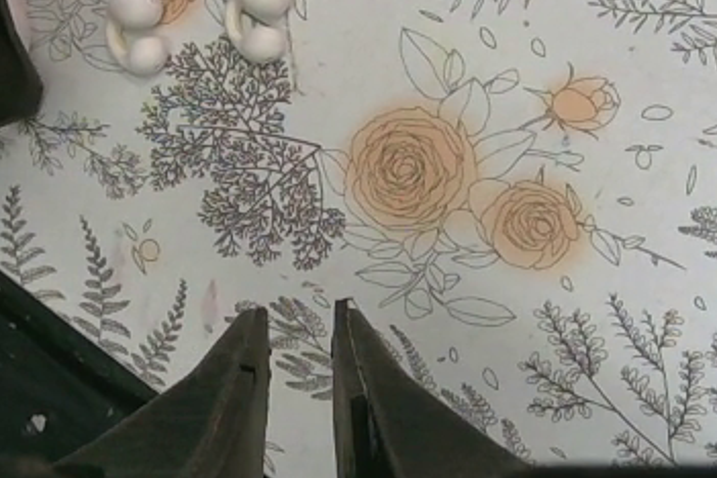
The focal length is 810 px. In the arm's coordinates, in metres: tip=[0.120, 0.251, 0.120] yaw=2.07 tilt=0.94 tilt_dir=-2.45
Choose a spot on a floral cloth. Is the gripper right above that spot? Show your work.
Floral cloth: at (607, 119)
Spot straight below the gripper: (388, 301)
Error right in the image: about 0.066 m
Error up in the image: about 0.055 m
Image right, in the arm's axes = (cos(yaw), sin(yaw)) = (cos(2.07), sin(2.07)) = (-0.479, 0.878)
Image up, in the arm's axes = (-sin(yaw), cos(yaw)) = (-0.878, -0.479)
Move = error right * image right + error up * image up = 0.066 * (-0.479, 0.878) + 0.055 * (-0.878, -0.479) = (-0.080, 0.032) m
Goal = tip + move = (0.120, 0.251) + (-0.080, 0.032) = (0.040, 0.283) m
Length of the move = sqrt((-0.080)^2 + 0.032^2) = 0.086 m
Lined up (within 0.02 m)? 0.086 >= 0.02, so no
